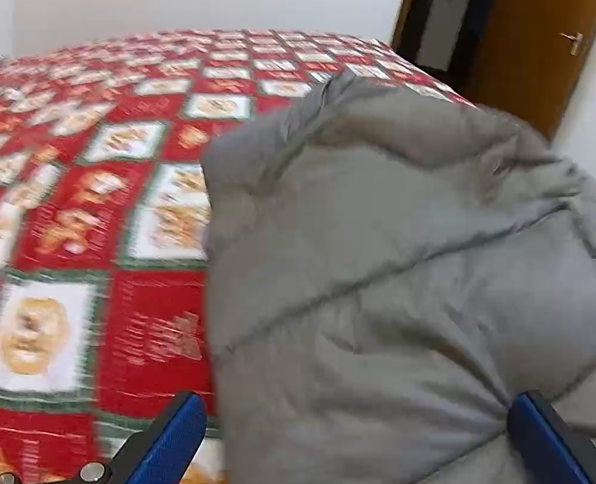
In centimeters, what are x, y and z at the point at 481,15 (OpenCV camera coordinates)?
(181.3, -253.4, 304.2)

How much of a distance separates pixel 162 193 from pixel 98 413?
18.7 centimetres

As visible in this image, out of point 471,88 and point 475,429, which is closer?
point 475,429

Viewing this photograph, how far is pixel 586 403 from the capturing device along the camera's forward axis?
0.074 metres

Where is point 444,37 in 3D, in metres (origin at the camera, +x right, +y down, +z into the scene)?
(1.556, -2.424, 3.518)

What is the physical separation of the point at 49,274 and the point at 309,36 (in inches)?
44.06

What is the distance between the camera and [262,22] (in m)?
1.885

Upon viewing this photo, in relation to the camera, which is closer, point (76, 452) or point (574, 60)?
point (76, 452)

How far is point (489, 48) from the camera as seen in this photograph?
2201mm

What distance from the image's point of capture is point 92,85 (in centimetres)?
54.2

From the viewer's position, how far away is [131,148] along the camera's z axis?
13.48 inches

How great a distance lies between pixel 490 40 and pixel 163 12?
87.47 inches

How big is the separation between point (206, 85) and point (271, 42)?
0.531 metres

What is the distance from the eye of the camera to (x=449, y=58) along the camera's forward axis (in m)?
3.695

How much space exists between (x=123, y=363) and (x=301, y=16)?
2.235 m

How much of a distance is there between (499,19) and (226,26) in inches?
73.95

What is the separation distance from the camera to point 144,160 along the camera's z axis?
0.325 m

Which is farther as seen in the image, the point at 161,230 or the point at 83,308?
the point at 161,230

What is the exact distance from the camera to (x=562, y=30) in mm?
1508

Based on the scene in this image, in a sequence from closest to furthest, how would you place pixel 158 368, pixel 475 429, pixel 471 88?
pixel 475 429
pixel 158 368
pixel 471 88

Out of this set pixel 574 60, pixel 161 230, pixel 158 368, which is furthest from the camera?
pixel 574 60

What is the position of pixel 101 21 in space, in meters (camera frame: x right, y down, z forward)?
(-1.193, -1.307, 1.635)

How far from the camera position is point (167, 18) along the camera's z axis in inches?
68.58
